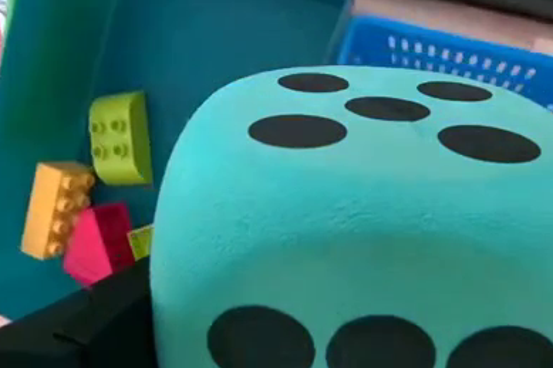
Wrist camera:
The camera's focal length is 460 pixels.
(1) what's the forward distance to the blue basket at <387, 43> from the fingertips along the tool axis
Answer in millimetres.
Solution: 154mm
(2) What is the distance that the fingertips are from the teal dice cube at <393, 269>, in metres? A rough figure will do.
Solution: 0.05m
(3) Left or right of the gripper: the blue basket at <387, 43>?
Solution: right
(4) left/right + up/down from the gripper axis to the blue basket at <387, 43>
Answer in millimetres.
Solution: right by 21mm and up by 35mm
